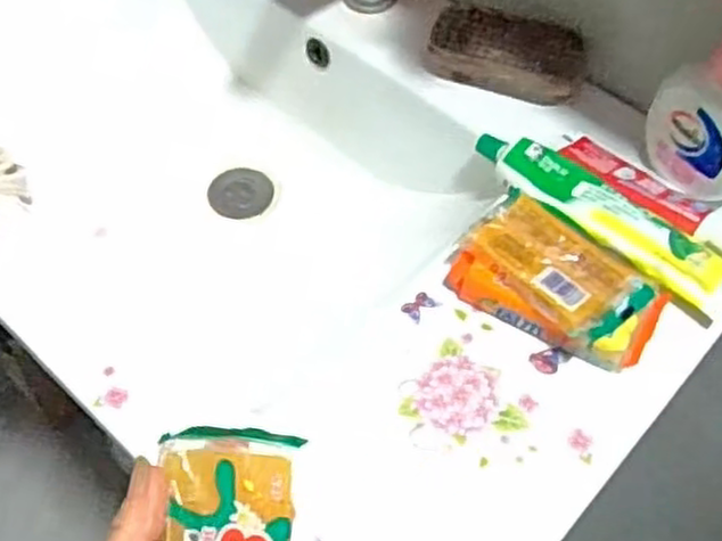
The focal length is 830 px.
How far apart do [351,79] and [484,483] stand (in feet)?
1.270

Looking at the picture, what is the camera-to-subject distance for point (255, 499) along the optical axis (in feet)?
1.118

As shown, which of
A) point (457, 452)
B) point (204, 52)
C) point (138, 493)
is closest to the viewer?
point (138, 493)

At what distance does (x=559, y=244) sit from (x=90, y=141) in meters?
0.440

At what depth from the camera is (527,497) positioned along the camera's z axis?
48.2cm

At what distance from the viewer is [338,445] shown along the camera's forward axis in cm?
49.0

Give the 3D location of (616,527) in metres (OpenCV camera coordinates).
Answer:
(0.337, 0.340, 1.104)

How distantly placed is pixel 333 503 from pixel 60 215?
39.3 cm

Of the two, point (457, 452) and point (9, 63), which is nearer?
point (457, 452)

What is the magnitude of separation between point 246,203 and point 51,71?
0.691 ft

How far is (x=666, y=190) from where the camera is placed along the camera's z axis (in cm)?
59.7

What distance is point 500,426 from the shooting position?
1.647ft

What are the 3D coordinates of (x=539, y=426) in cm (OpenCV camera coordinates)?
(10.8, 9.4, 50.4)

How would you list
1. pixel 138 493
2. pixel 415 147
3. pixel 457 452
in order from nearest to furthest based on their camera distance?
pixel 138 493
pixel 457 452
pixel 415 147

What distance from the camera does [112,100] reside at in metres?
0.759

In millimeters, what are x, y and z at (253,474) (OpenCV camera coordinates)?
(-45, 85, 344)

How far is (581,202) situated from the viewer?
1.918ft

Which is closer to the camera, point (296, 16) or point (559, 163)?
point (559, 163)

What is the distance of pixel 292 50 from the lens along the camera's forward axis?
0.741 meters

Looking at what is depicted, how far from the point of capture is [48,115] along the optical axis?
726 millimetres

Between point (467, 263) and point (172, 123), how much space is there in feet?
1.196

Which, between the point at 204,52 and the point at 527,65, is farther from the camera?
the point at 204,52

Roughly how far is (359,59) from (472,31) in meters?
0.107
